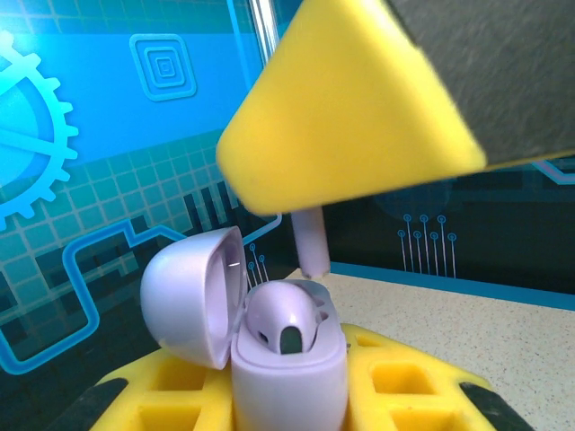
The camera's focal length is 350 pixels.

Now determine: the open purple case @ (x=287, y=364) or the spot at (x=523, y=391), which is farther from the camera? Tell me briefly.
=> The spot at (x=523, y=391) is farther.
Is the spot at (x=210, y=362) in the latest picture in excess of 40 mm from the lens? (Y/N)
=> Y
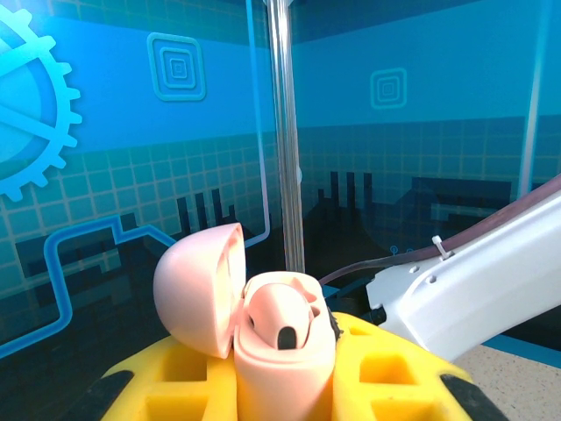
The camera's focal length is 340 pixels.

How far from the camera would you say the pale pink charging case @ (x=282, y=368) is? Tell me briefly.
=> Estimated at 63 mm.
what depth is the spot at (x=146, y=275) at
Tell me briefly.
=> Roughly 622 mm.
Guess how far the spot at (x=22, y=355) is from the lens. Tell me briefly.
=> Looks like 482 mm.
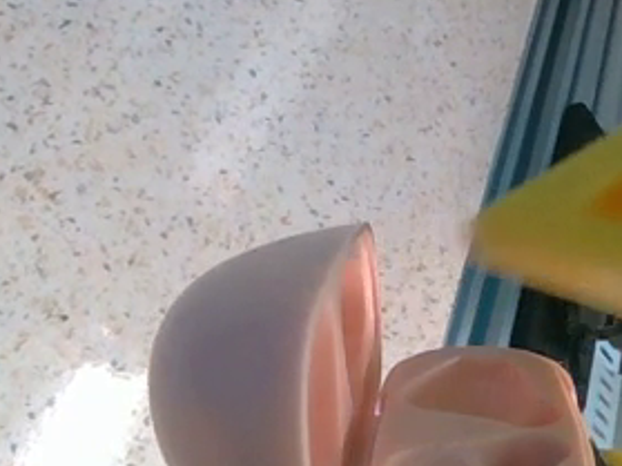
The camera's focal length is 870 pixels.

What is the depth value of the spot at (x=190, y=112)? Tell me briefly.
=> It's 333 mm away.
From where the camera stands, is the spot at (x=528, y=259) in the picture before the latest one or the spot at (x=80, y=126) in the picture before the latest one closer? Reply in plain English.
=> The spot at (x=528, y=259) in the picture before the latest one, by the look of it.
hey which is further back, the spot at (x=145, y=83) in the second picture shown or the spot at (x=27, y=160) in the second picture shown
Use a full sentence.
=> The spot at (x=145, y=83) in the second picture shown is the more distant one.
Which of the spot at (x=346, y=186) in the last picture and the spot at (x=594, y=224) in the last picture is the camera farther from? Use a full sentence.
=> The spot at (x=346, y=186) in the last picture lies farther out.
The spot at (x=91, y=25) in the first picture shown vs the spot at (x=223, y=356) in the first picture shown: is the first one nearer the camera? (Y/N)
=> N
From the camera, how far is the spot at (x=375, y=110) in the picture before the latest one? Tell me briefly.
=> 714 mm from the camera.
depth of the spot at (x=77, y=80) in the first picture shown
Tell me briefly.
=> I'd say 538 mm.
